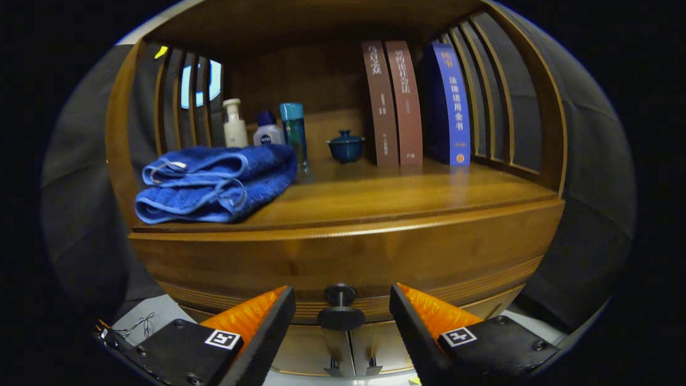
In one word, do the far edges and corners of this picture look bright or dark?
Dark
How far is the spot at column 506, row 224 from where the picture was taken?
12.8 cm
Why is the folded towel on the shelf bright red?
It's blue, not red.
Please tell me the depth of the spot at column 506, row 205 as seen from the camera.
14.4 cm
Has the small blue lidded cup located at column 346, row 147 got more than 20 cm of space between it and the camera? Write 1 for yes and 0 for no.
1
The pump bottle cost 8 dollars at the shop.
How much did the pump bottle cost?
8 dollars
how far away is the countertop located at column 412, row 199 from the camera in this shot
17.6 cm
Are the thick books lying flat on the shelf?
No, the books are standing upright.
